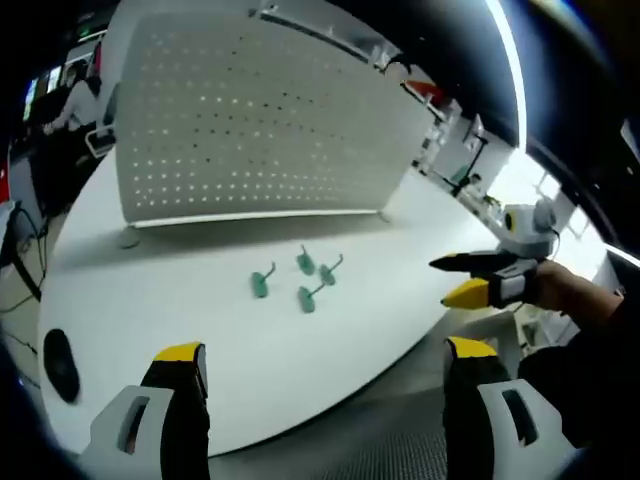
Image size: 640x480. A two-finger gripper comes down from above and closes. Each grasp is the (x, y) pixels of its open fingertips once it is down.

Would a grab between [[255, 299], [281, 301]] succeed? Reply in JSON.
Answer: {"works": false, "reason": "misses"}

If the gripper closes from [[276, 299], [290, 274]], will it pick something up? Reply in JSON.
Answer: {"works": false, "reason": "misses"}

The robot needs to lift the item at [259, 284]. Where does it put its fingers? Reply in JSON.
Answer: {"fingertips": [[249, 278], [285, 281]]}

